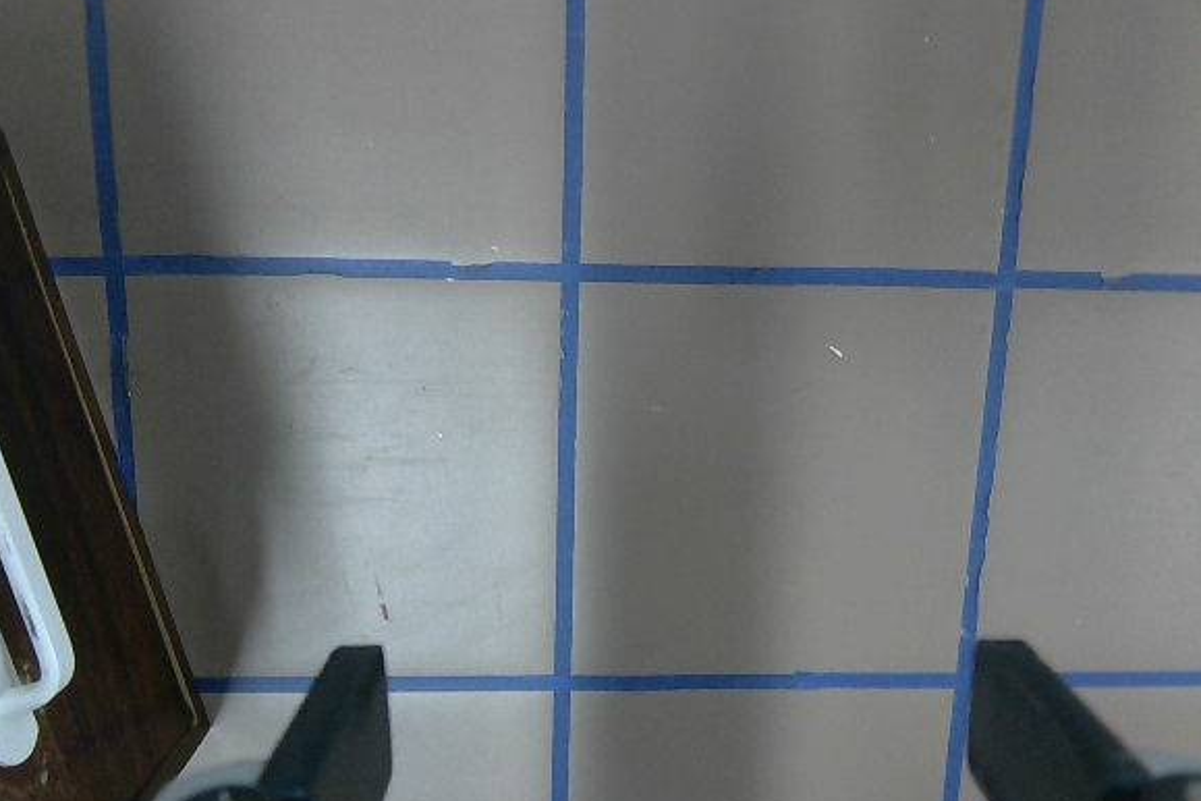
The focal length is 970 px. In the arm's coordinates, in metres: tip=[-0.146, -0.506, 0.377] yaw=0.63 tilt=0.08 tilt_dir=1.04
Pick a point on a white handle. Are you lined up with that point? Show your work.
White handle: at (3, 706)
Going straight down, the gripper lands at: (595, 380)
Error right in the picture ≈ -0.234 m
Error up in the picture ≈ -0.098 m
Picture right, in the arm's axes = (cos(yaw), sin(yaw)) = (cos(0.63), sin(0.63)) = (0.808, 0.589)
Picture up, in the arm's axes = (-sin(yaw), cos(yaw)) = (-0.589, 0.808)
Move = error right * picture right + error up * picture up = -0.234 * (0.808, 0.589) + (-0.098) * (-0.589, 0.808) = (-0.131, -0.217) m
Target = tip + move = (-0.146, -0.506) + (-0.131, -0.217) = (-0.277, -0.723) m
Length of the move = sqrt((-0.131)^2 + (-0.217)^2) = 0.253 m
Lined up (within 0.02 m)? 0.253 >= 0.02, so no
